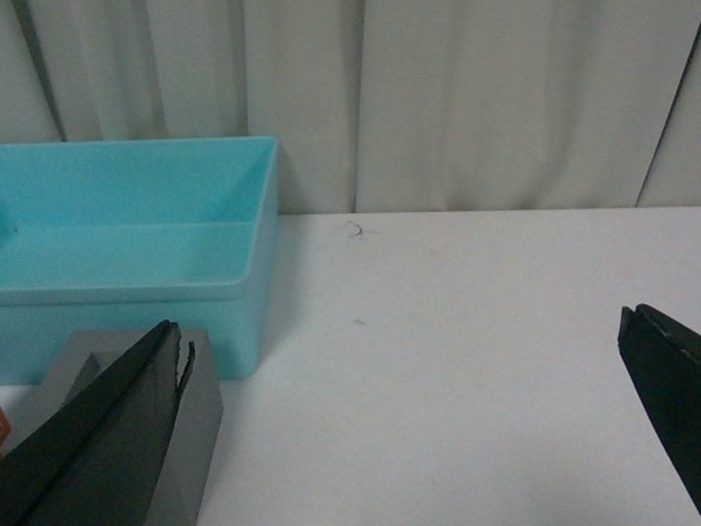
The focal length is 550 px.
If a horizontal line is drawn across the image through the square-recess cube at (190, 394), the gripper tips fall above it.
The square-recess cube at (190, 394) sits 25.8 cm from the gripper's fingertips.
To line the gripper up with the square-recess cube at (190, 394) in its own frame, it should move 9.4 cm left and 19.1 cm down.
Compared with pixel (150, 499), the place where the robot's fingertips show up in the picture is higher.
